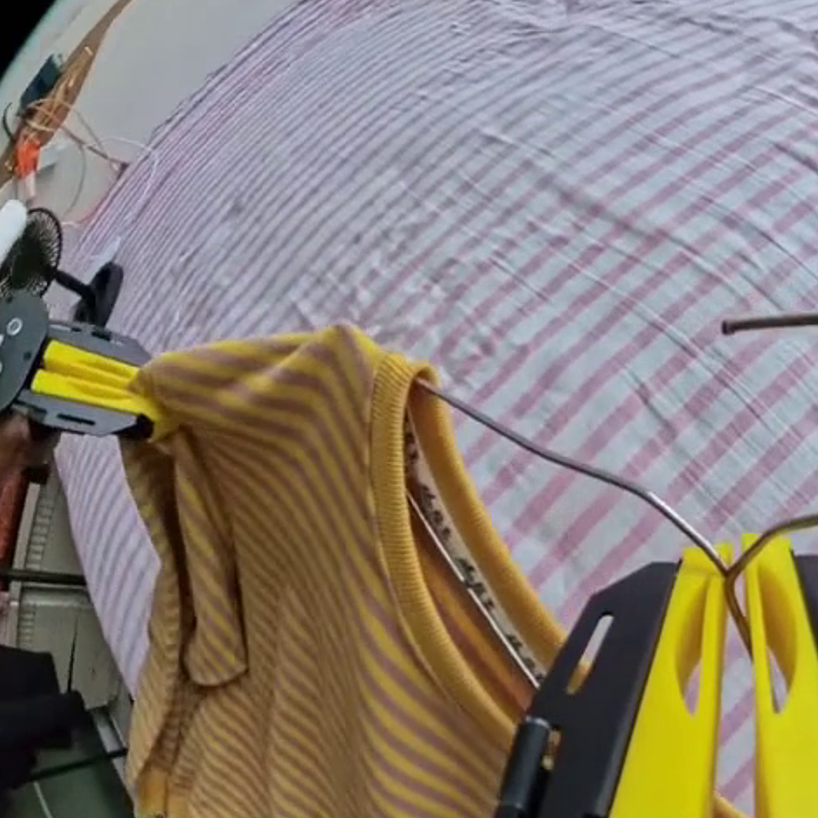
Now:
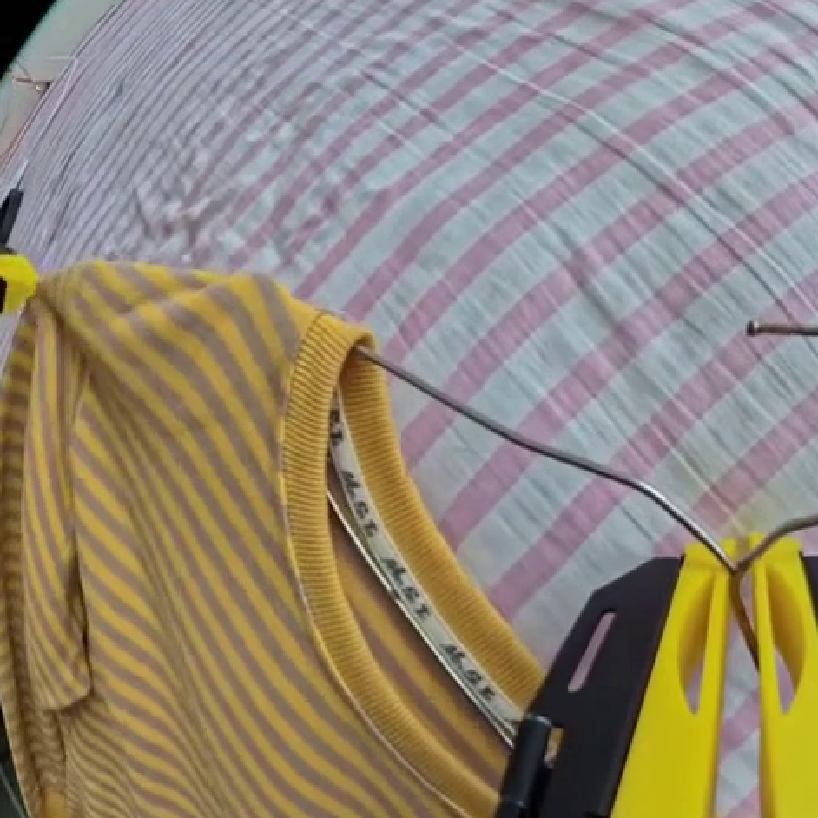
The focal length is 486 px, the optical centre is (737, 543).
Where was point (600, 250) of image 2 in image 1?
[653, 387]
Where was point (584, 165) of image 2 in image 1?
[639, 337]
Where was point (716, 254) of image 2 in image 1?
[714, 385]
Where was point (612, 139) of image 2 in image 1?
[653, 321]
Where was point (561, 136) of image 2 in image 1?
[624, 319]
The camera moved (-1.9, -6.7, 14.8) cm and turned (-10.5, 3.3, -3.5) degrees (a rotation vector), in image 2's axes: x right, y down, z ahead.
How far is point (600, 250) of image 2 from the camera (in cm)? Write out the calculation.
Same point in image 1: (653, 387)
Lens distortion: too large to triangulate
Depth by eye: about 16.0 cm
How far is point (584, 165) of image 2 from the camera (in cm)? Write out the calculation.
Same point in image 1: (639, 337)
Lens distortion: too large to triangulate
Depth by eye: about 15.6 cm
